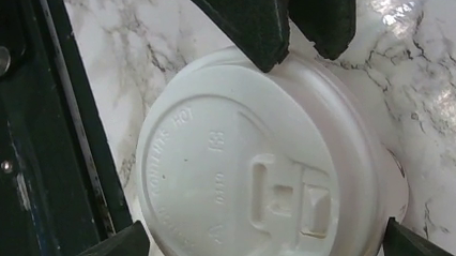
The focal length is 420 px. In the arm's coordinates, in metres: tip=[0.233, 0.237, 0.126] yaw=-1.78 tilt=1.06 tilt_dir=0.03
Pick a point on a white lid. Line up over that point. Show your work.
White lid: at (262, 190)
Where the gripper would land: (264, 236)
Gap right in the picture: about 0.009 m
Gap up in the picture: about 0.013 m
Picture right, in the arm's axes = (cos(yaw), sin(yaw)) = (cos(-1.78), sin(-1.78)) = (-0.208, -0.978)
Picture up, in the arm's axes = (-sin(yaw), cos(yaw)) = (0.978, -0.208)
Move = gap right * picture right + gap up * picture up = 0.009 * (-0.208, -0.978) + 0.013 * (0.978, -0.208) = (0.011, -0.012) m
Goal = tip + move = (0.233, 0.237) + (0.011, -0.012) = (0.244, 0.225) m
Length of the move = sqrt(0.011^2 + (-0.012)^2) = 0.016 m
Lined up before the move (within 0.02 m)? 0.016 < 0.02, so yes
